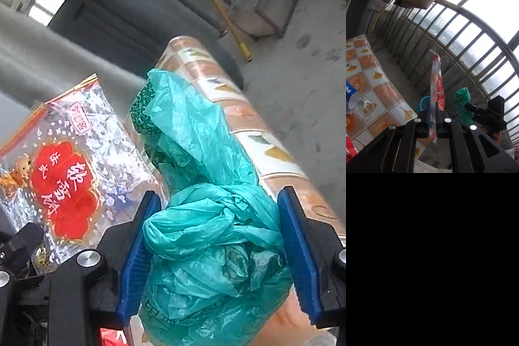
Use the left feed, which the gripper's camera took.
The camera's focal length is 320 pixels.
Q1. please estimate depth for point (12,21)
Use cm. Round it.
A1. I'd say 92 cm.

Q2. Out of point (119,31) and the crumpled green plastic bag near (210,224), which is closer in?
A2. The crumpled green plastic bag near (210,224) is closer to the camera.

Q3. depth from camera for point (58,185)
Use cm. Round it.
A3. It's 22 cm away.

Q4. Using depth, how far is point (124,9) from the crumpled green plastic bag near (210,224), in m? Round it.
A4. approx 1.06 m

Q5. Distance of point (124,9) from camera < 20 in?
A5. No.

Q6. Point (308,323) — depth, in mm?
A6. The camera is 205 mm from point (308,323).

